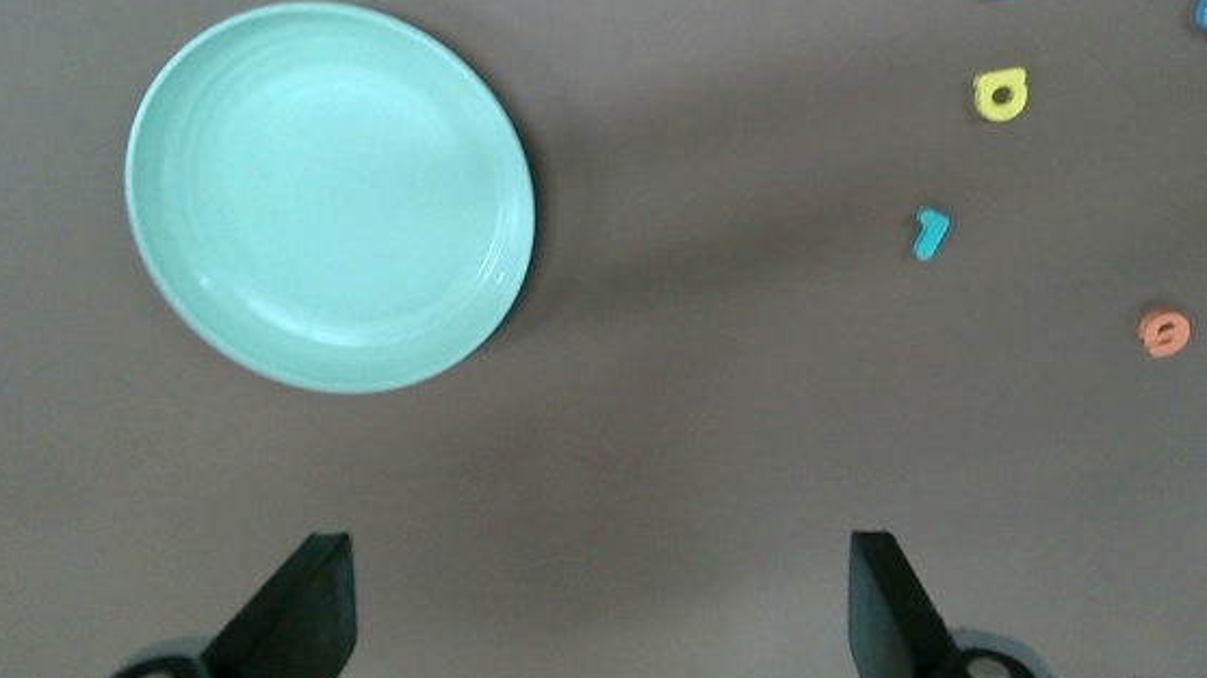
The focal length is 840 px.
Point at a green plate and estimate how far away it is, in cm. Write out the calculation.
Pixel: (330, 196)
Opposite edges: (126, 197), (531, 197)
Apparent span = 531 − 126 = 405 px
Physical span ≈ 19.6 cm
Depth = focal length × physical span / apparent span = 840 × 19.6 / 405 = 40.7 cm
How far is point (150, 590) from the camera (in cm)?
49.6
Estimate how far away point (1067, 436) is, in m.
0.487
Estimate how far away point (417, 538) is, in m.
0.491
